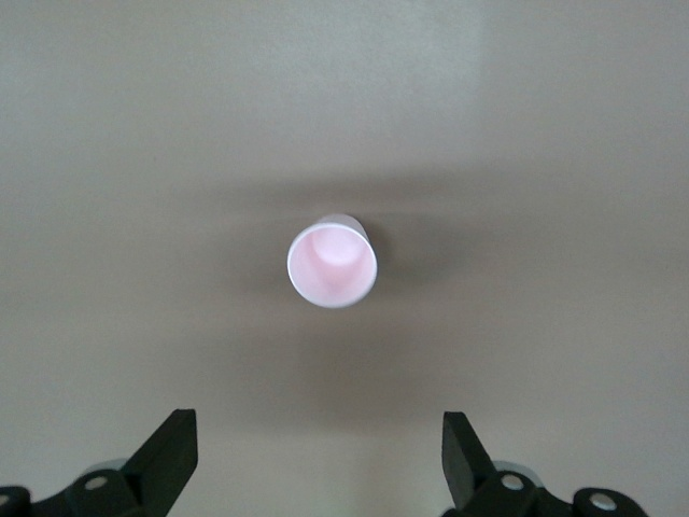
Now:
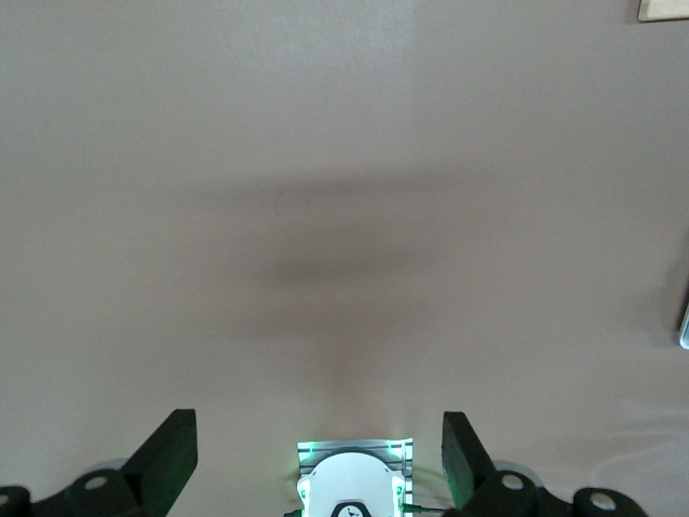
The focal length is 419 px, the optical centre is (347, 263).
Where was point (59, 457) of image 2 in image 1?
out of view
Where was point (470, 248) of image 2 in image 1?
[534, 341]
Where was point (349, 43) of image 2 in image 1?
[397, 106]
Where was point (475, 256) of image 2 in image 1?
[539, 351]
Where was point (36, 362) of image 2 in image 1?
[28, 446]
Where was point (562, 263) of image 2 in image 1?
[648, 361]
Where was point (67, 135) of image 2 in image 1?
[68, 205]
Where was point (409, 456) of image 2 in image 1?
out of view
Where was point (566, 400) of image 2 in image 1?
out of view
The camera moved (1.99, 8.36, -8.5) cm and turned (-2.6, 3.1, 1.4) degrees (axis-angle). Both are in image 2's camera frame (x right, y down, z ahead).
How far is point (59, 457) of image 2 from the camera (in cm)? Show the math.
Same point in image 1: out of view, so can't triangulate
Depth ~ 72.6 cm
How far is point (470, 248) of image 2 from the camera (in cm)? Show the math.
Same point in image 1: (534, 341)
Lens distortion: small
Without the rotation = (534, 341) rotated by (2.6, -3.1, -1.4) degrees = (508, 316)
Disparity in y = 316 - 248 = 68 px
Pixels from centre = 316 - 263 = 53 px
Depth = (focal length * move down - pixels from centre * move ahead) / disparity = (419 * 8.36 - 53 * (-8.5)) / 68 = (3502.84 - (-450.5)) / 68 = 3953.34 / 68 = 58.1 cm
